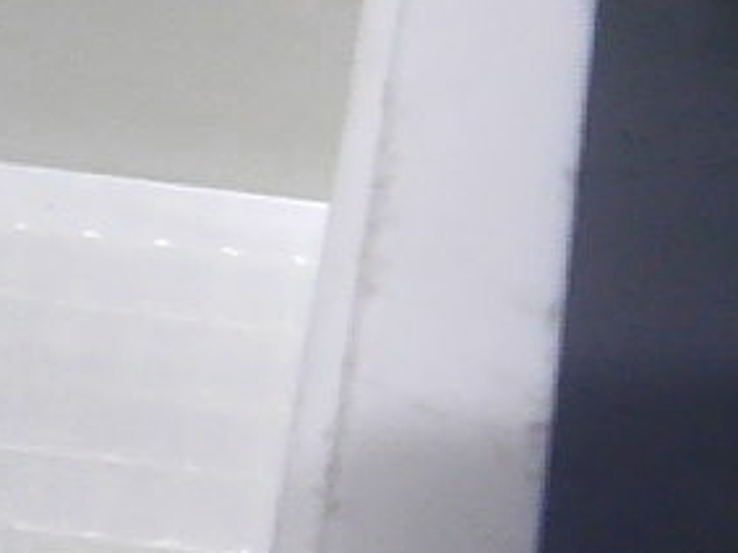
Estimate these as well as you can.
> What's nearer the camera in this picture, the spot at pixel [637, 426] or the spot at pixel [264, 183]? Answer in a sentence.
Of the spot at pixel [264, 183] and the spot at pixel [637, 426], the one nearer the lens is the spot at pixel [264, 183].
> Depth to the spot at pixel [11, 353], please. Give it in centimeters. Answer in a sentence.
The spot at pixel [11, 353] lies at roughly 33.6 centimetres from the camera.
> Tell me the distance from the camera to the spot at pixel [689, 207]. Give it in centimeters. Answer in a sentence.
Along the camera's viewing axis, the spot at pixel [689, 207] is 122.4 centimetres out.
> what depth is the spot at pixel [645, 249] at
Give it in centimeters. Tell me briefly.
The depth of the spot at pixel [645, 249] is 120.9 centimetres.
> What's the range from the camera to the spot at pixel [702, 207]? Give it in centimeters. Answer in a sentence.
The distance from the camera to the spot at pixel [702, 207] is 122.2 centimetres.
> From the camera, how far is the spot at pixel [327, 186]? Give it in centimeters. Answer in a sentence.
Relative to the camera, the spot at pixel [327, 186] sits at a depth of 33.7 centimetres.
